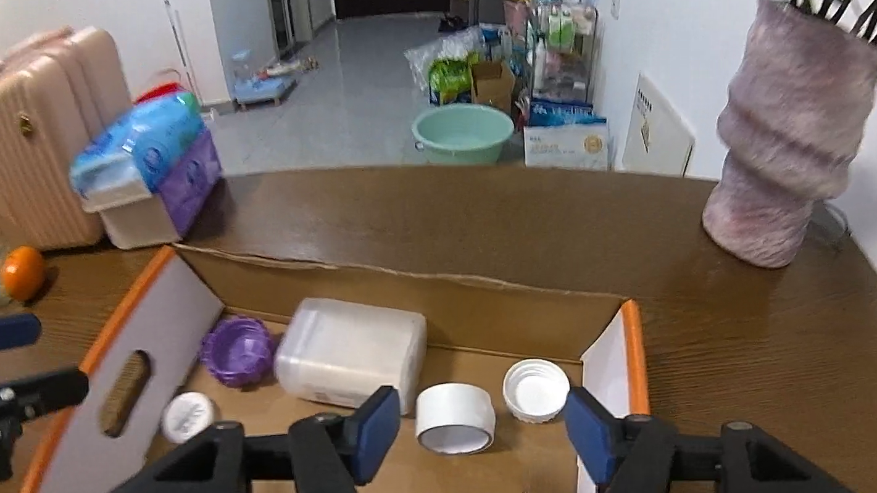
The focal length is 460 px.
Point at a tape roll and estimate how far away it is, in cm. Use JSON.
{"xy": [455, 419], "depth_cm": 23.5}
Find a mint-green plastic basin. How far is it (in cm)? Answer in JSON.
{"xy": [462, 132], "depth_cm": 187.1}
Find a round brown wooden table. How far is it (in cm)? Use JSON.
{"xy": [791, 336], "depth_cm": 33.2}
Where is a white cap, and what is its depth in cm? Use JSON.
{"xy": [536, 391], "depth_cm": 27.9}
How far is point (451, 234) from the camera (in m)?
0.410
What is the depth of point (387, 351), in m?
0.269
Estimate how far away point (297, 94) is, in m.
2.593
